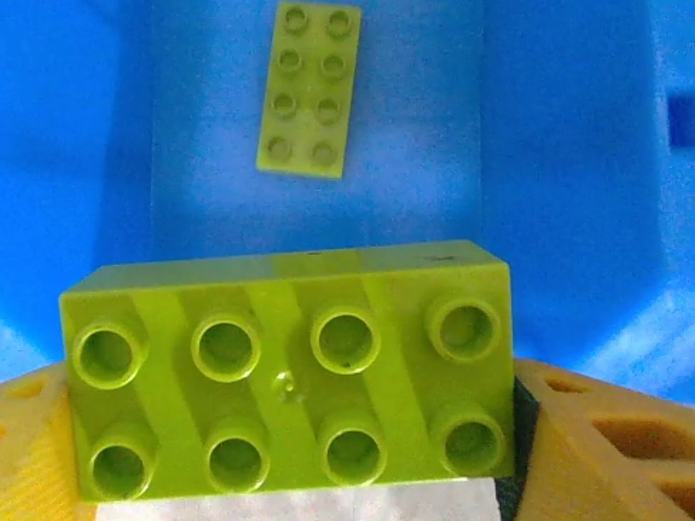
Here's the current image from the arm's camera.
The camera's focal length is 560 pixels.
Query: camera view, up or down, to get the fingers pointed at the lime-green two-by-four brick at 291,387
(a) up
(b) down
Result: (a)
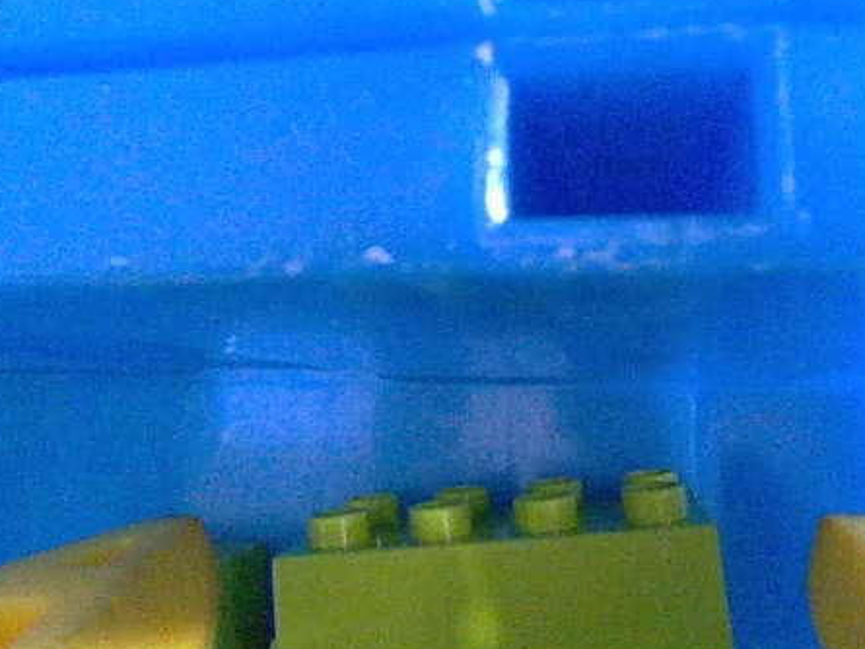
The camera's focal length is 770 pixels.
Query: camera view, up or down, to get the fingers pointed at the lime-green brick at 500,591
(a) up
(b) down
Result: (b)
